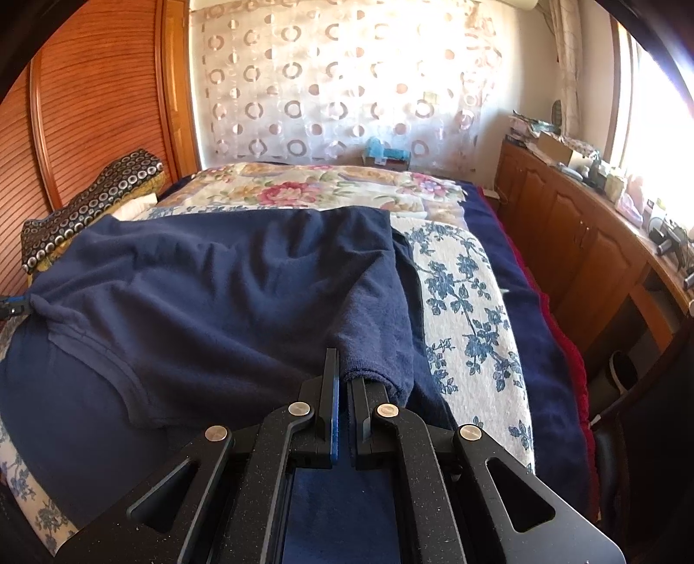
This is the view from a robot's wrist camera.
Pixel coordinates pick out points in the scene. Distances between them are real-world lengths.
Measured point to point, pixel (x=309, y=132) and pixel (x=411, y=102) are 780 mm apart.
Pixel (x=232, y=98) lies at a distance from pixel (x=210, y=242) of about 2053 mm.
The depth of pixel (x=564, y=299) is 938 mm.
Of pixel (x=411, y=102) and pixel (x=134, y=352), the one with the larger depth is pixel (x=411, y=102).
